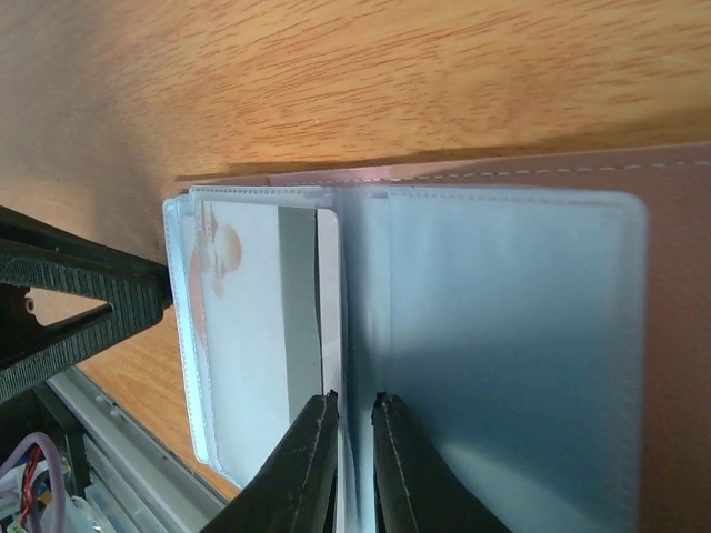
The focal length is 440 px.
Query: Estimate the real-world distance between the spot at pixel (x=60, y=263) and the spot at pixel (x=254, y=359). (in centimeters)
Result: 7.0cm
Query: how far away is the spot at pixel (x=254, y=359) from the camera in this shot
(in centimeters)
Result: 12.1cm
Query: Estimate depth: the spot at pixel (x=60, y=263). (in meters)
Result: 0.134m
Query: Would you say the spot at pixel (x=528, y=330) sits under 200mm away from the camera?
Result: yes
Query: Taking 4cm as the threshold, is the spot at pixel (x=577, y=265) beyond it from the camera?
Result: yes
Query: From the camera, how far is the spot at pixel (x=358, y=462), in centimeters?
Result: 9.9cm
